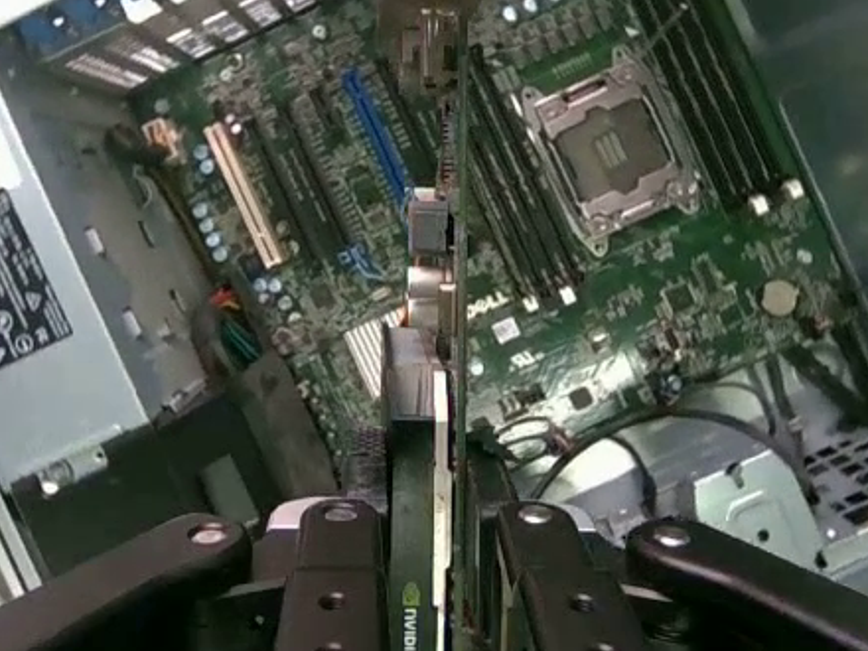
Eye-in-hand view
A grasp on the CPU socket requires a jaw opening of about eight centimetres.
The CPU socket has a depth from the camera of forty-four centimetres.
